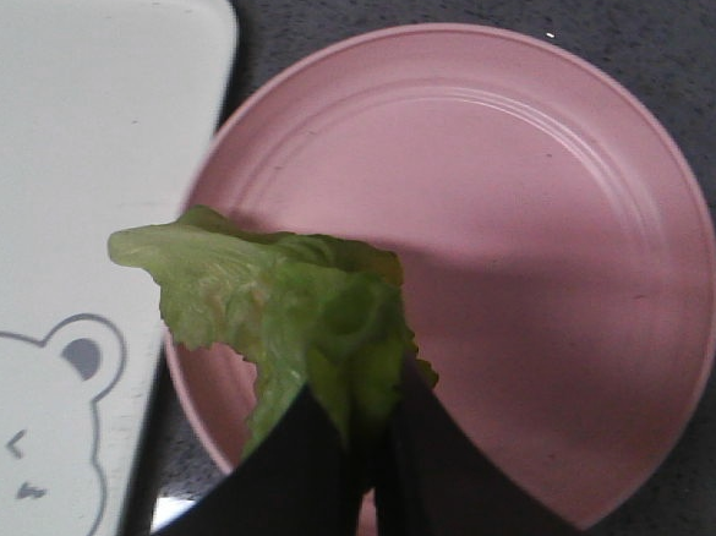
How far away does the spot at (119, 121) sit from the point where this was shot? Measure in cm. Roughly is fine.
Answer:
Roughly 27 centimetres
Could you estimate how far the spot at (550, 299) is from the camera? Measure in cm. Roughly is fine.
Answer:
Roughly 24 centimetres
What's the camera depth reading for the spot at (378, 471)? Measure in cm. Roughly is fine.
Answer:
Roughly 10 centimetres
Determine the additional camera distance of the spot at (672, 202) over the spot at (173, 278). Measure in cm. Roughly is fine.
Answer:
Roughly 3 centimetres
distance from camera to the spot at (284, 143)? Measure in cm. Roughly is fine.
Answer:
Roughly 25 centimetres
